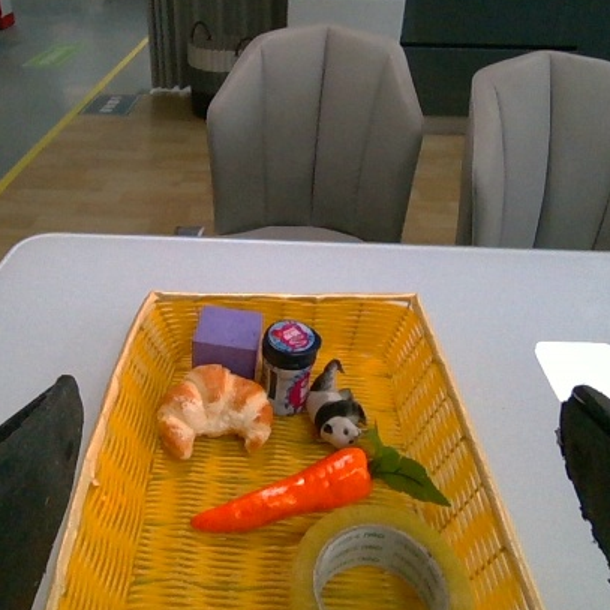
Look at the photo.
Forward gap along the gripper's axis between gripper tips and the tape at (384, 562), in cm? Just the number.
18.0

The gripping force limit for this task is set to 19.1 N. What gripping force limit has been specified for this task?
The specified gripping force limit is 19.1 N.

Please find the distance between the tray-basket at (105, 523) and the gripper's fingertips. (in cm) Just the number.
35.2

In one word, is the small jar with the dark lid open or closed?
Closed

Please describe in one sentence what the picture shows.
A yellow woven basket on a white table holds a purple block, a croissant, a small jar with a dark lid, a panda figurine, a carrot and a roll of tape, with grey chairs behind the table and dark gripper fingers at the sides.

